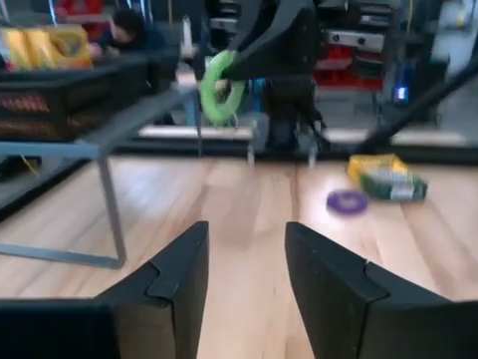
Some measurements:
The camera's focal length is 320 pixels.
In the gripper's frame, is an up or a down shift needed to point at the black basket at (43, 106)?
up
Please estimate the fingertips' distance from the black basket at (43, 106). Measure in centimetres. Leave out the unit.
23.8
